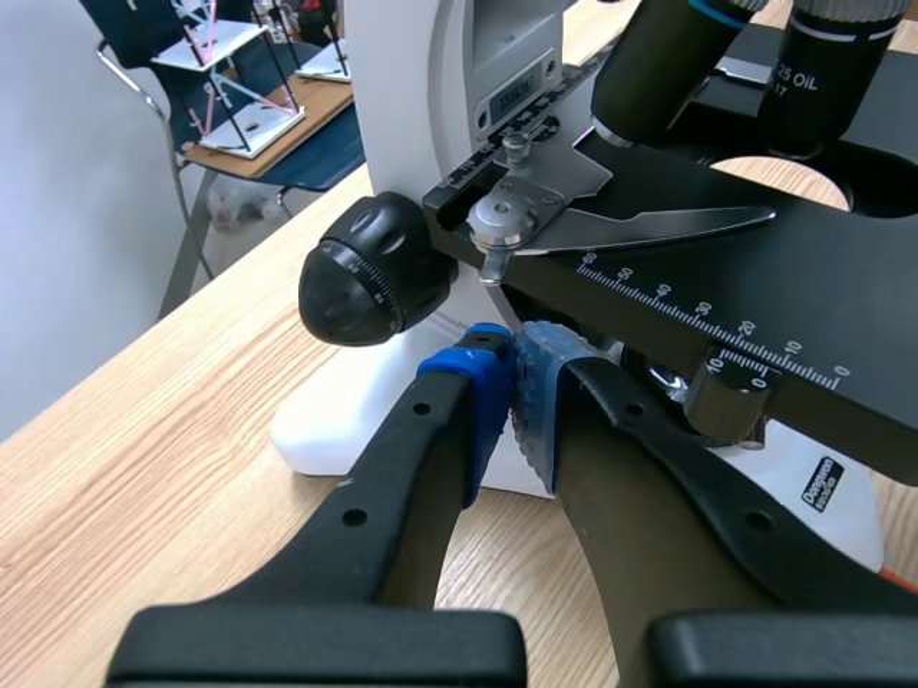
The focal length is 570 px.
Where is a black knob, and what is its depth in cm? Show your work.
Location: (375, 278)
Edge pixels: (334, 222), (403, 330)
Apparent size = sqrt((403 - 334)**2 + (330 - 222)**2) = 128 px
True size ~ 4.9 cm
Depth = focal length * true size / apparent size = 570 * 4.9 / 128 = 21.8 cm
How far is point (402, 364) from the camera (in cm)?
28.4
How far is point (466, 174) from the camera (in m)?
0.166
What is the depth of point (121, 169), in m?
1.254
